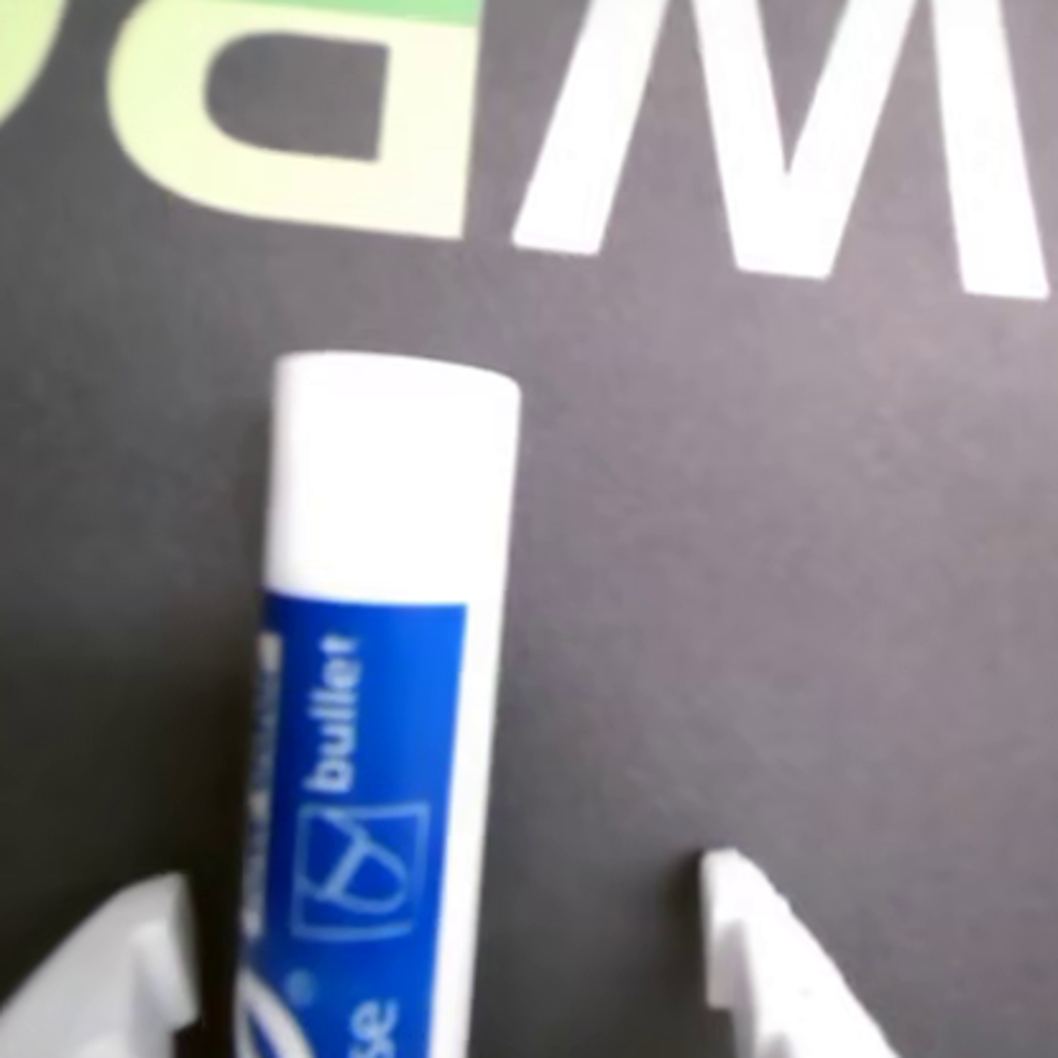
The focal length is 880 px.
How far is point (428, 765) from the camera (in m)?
0.065
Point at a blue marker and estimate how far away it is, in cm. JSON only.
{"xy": [376, 698], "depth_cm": 6.4}
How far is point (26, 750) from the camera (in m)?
0.081
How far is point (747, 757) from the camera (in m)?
0.085
